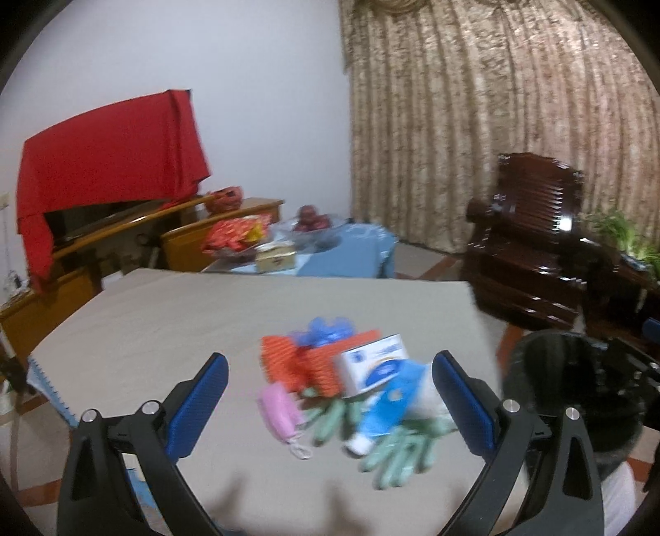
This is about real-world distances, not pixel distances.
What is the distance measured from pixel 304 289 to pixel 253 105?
176.2 cm

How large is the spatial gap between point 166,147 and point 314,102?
151.5 centimetres

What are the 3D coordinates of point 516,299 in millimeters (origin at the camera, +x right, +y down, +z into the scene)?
(1008, 105, 1090)

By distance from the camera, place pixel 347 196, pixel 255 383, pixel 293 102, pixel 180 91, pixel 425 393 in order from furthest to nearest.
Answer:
pixel 347 196, pixel 293 102, pixel 180 91, pixel 255 383, pixel 425 393

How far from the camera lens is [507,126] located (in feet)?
4.256

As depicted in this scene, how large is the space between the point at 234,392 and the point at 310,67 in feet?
8.590

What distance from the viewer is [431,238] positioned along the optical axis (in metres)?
2.248

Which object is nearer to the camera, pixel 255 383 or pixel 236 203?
pixel 255 383

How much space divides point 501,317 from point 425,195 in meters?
1.365

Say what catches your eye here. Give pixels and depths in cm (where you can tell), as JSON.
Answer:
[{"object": "wooden cabinet", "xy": [187, 245], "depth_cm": 122.9}, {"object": "pink face mask", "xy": [278, 412], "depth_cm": 29.0}, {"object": "orange netted foam sleeve", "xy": [297, 366]}, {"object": "blue tube", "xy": [387, 405], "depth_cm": 26.9}, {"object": "red cloth", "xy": [111, 144]}, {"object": "small beige box", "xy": [275, 256], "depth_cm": 74.9}]

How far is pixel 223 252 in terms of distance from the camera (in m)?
0.754

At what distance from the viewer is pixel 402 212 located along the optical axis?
2.354 m

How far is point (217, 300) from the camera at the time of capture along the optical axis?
621 mm

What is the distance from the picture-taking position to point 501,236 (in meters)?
1.500

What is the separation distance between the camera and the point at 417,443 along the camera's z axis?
24.3cm

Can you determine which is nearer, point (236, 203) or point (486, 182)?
point (236, 203)

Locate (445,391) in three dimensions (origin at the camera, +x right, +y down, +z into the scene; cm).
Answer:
(4.9, 4.7, 9.2)

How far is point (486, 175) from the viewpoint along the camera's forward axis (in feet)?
5.335
